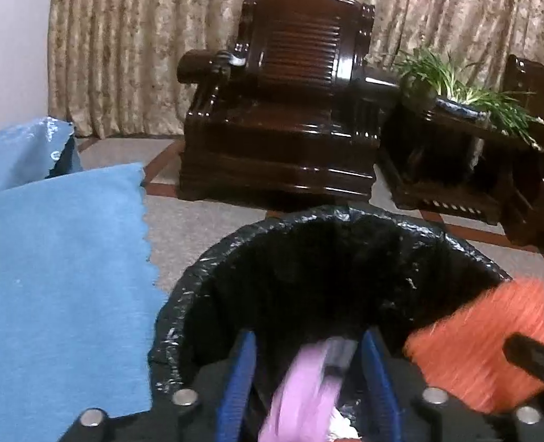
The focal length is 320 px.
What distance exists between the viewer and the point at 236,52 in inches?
60.74

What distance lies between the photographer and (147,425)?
0.06 m

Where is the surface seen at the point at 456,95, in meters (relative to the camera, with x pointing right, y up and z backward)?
(0.845, 0.622, -1.260)

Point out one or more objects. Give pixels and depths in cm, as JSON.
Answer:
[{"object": "lined bin", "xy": [182, 315], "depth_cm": 21.4}]

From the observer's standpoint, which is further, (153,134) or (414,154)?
(153,134)

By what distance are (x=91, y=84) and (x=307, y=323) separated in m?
2.34

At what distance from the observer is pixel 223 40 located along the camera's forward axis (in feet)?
5.66

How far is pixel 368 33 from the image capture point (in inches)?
56.06

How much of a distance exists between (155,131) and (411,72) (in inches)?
65.32

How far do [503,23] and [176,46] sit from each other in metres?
2.06

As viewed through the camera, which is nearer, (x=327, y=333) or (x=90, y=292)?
(x=90, y=292)

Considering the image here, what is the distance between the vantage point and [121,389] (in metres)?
0.19

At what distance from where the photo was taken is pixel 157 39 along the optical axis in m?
1.76

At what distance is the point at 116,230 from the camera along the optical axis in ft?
1.12

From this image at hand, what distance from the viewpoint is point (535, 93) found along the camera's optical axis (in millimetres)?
1346

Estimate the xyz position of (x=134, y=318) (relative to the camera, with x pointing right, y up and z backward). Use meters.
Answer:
(-0.119, -0.079, -0.246)

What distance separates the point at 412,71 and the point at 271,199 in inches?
38.28

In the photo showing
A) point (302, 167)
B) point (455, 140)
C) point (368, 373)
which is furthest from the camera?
point (455, 140)
